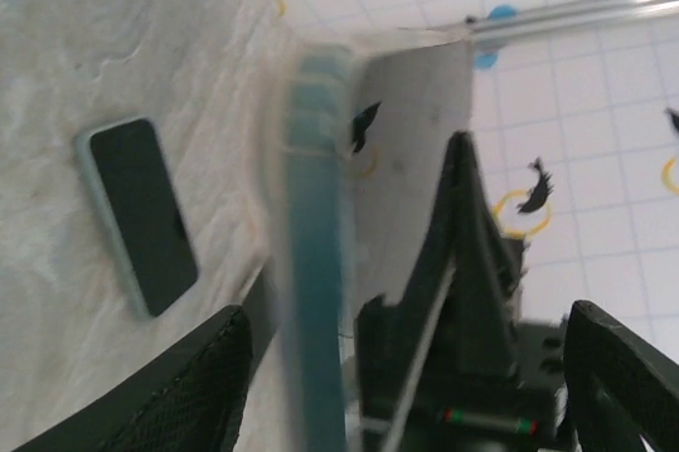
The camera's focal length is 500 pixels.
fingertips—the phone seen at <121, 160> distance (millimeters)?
332 millimeters
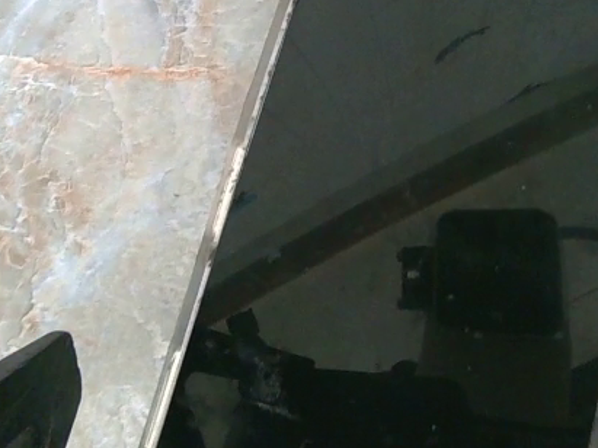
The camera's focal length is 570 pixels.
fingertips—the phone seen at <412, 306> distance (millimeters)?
17 millimeters
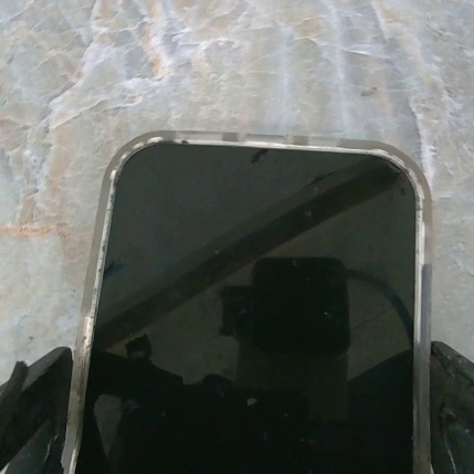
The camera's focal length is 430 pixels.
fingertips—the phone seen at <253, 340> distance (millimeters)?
7 millimeters
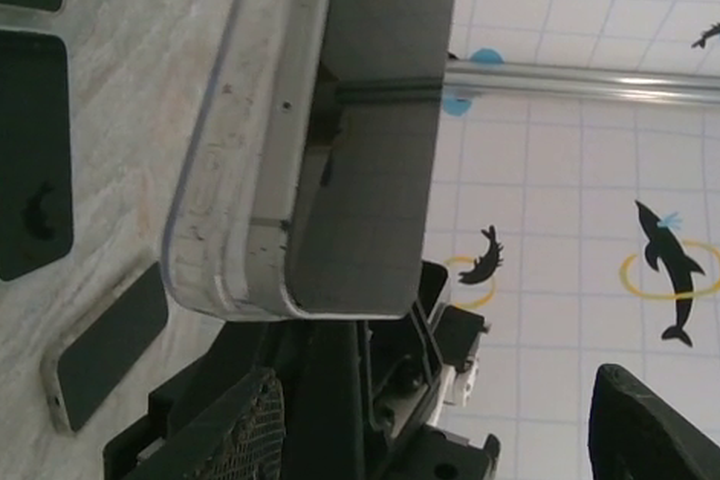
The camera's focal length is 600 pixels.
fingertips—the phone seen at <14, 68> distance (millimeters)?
358 millimeters
